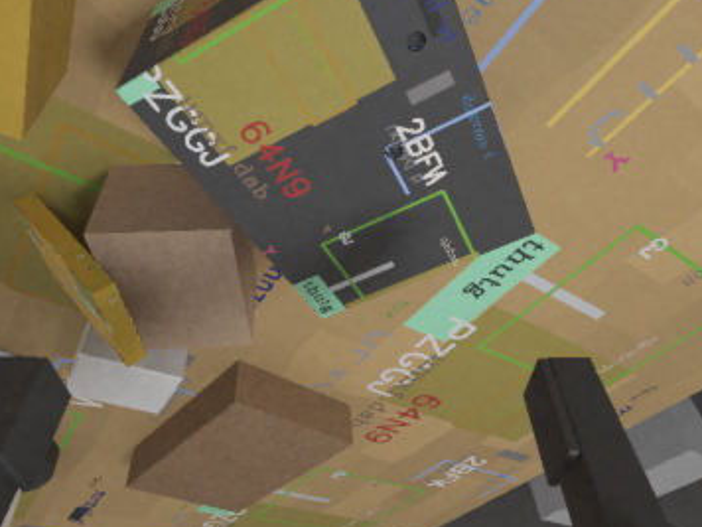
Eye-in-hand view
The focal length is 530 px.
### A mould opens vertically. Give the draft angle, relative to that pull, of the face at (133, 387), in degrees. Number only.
90

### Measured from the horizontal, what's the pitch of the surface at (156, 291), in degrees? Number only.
0

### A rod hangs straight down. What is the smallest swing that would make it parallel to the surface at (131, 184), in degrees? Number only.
0

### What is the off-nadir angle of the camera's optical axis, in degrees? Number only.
44

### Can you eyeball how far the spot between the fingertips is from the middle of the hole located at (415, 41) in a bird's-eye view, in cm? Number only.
5

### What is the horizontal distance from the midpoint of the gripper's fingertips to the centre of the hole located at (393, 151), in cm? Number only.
3

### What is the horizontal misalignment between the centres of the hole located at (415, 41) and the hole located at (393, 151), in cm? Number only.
3

